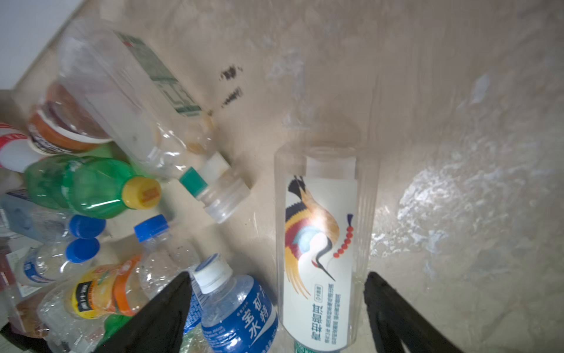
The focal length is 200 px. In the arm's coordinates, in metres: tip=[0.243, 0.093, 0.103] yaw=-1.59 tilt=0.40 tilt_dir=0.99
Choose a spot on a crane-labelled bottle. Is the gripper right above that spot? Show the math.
Crane-labelled bottle: at (320, 244)
Going straight down, the gripper lands at: (301, 240)
Gap right in the picture: about 0.013 m
Gap up in the picture: about -0.001 m
Picture right, in the arm's axes = (cos(yaw), sin(yaw)) = (cos(-1.59), sin(-1.59)) = (-0.019, -1.000)
Picture up, in the arm's axes = (-sin(yaw), cos(yaw)) = (1.000, -0.019)
Move = gap right * picture right + gap up * picture up = 0.013 * (-0.019, -1.000) + (-0.001) * (1.000, -0.019) = (-0.001, -0.013) m
Target = tip + move = (0.243, 0.093) + (-0.001, -0.013) = (0.242, 0.080) m
Length of the move = sqrt((-0.001)^2 + (-0.013)^2) = 0.013 m
Lined up (within 0.02 m)? 0.013 < 0.02, so yes
